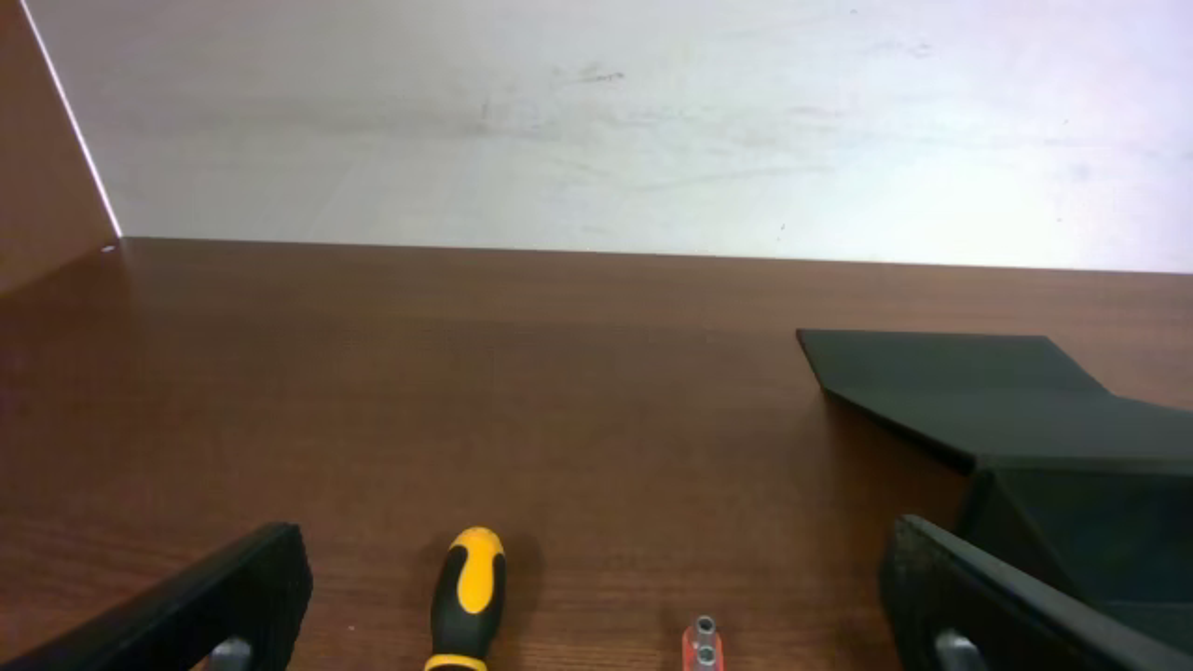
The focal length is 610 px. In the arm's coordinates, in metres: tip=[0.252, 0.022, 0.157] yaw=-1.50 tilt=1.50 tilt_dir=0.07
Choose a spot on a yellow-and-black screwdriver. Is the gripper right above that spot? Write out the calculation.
Yellow-and-black screwdriver: pixel (466, 595)
Going straight down, the gripper lands: below the picture
Offset right in the picture ~ -0.051 m
Offset up in the picture ~ 0.092 m
Picture right, in the arm's axes = (cos(yaw), sin(yaw)) = (cos(-1.50), sin(-1.50)) = (0.071, -0.997)
Picture up, in the arm's axes = (-sin(yaw), cos(yaw)) = (0.997, 0.071)
Move = offset right * picture right + offset up * picture up = -0.051 * (0.071, -0.997) + 0.092 * (0.997, 0.071) = (0.088, 0.057) m
New position = tip + move = (0.252, 0.022) + (0.088, 0.057) = (0.340, 0.079) m
Length of the move = sqrt(0.088**2 + 0.057**2) = 0.105 m
Lined up (within 0.02 m)? 0.105 >= 0.02, so no
